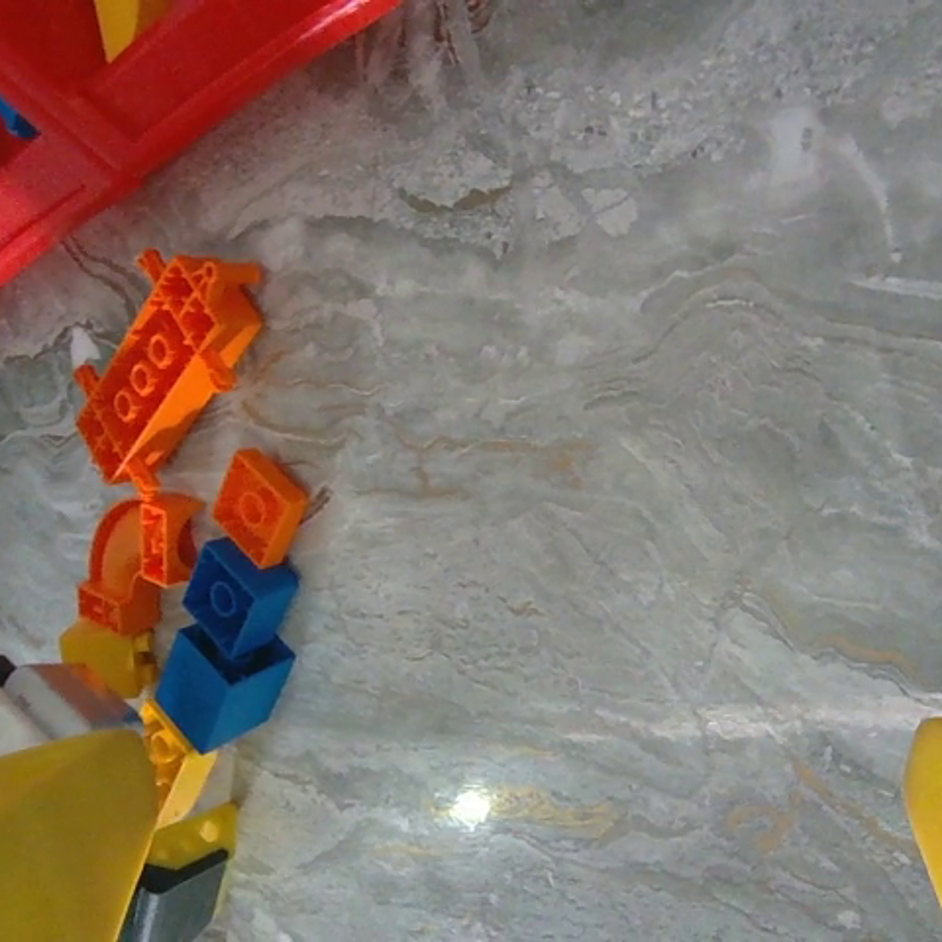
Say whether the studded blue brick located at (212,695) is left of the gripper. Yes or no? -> Yes
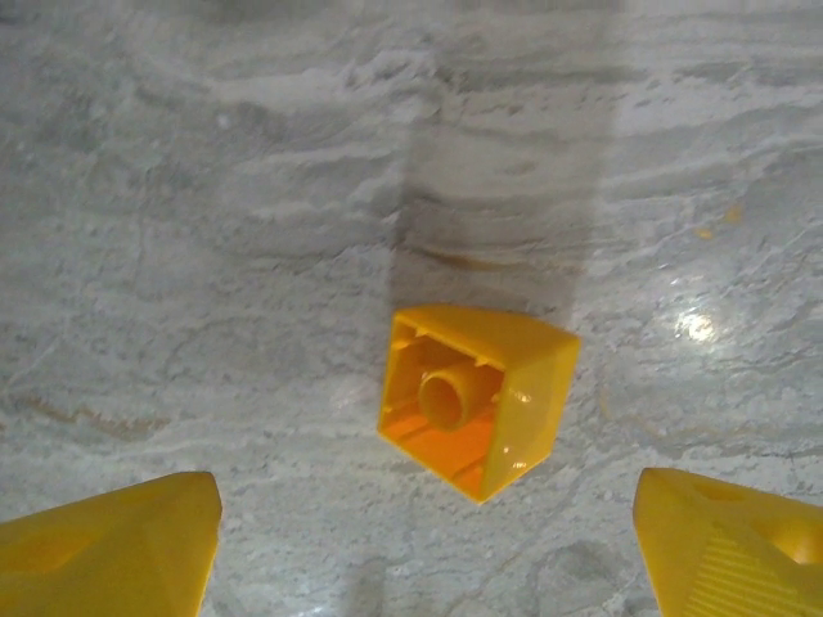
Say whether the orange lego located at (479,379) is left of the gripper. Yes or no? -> No
